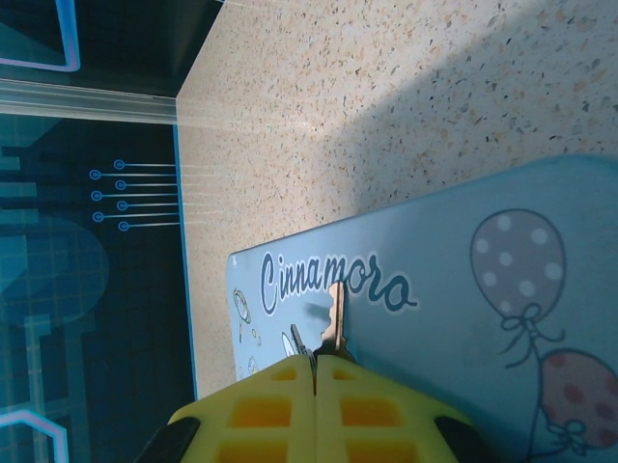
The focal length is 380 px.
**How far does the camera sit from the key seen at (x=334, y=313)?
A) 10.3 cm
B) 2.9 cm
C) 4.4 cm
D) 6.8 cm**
A)

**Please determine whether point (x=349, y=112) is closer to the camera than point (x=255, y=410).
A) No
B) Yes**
A)

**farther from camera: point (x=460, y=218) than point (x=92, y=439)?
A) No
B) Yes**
A)

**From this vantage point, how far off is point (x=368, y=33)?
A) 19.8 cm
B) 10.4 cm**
A)

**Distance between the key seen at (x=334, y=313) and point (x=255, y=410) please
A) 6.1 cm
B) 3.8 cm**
B)

